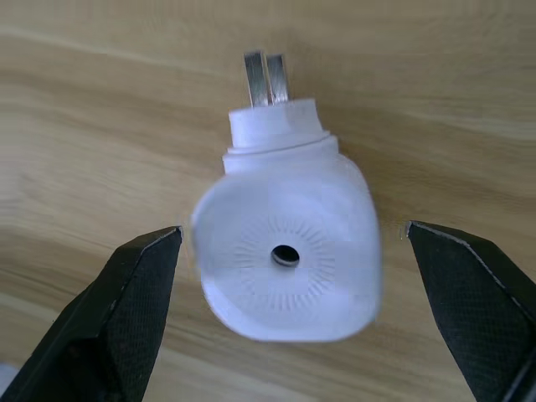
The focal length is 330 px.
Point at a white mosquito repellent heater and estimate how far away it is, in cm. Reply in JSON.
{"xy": [287, 232], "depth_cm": 8.8}
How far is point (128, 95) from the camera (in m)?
0.124
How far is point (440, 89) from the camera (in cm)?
10.5
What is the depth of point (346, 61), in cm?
10.6
